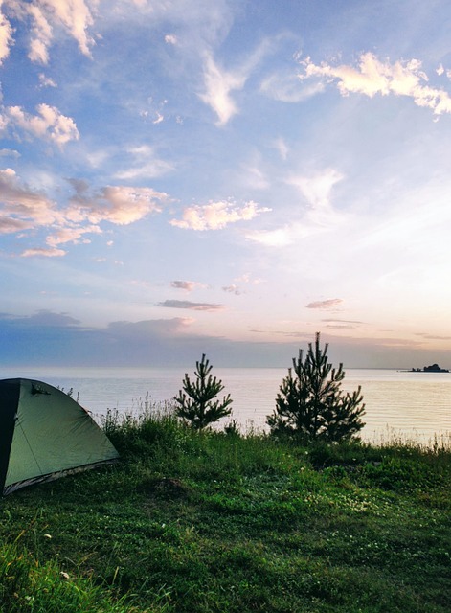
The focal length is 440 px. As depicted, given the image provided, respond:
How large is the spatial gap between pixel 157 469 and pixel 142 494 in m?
1.58

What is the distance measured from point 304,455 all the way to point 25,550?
30.9 ft

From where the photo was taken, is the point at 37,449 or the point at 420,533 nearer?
the point at 420,533

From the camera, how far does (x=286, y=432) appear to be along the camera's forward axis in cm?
1738

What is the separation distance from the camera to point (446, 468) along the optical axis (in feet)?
38.3

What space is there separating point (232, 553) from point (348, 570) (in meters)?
1.56

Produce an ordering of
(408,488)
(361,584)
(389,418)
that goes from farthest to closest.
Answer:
1. (389,418)
2. (408,488)
3. (361,584)

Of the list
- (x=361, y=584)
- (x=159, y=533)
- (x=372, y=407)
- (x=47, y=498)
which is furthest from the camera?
(x=372, y=407)

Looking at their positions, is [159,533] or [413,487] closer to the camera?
[159,533]

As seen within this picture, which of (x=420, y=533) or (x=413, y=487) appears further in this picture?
(x=413, y=487)

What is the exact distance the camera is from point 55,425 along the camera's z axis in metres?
10.2

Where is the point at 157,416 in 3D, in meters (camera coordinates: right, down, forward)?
(-2.16, 3.48, 13.89)

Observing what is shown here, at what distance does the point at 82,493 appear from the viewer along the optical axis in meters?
8.89

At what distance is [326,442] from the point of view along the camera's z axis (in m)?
15.6

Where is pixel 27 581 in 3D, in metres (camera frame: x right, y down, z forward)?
(-1.74, 2.41, 3.84)

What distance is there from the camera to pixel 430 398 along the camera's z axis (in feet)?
224

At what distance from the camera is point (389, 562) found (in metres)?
6.21

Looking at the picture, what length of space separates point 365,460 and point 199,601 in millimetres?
9334

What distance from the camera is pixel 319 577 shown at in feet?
18.3

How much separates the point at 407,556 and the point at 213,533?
292 cm

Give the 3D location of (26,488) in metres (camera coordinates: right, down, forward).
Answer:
(-4.14, 3.77, 9.11)

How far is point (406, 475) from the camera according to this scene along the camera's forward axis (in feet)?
35.7

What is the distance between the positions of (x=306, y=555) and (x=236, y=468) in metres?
4.23
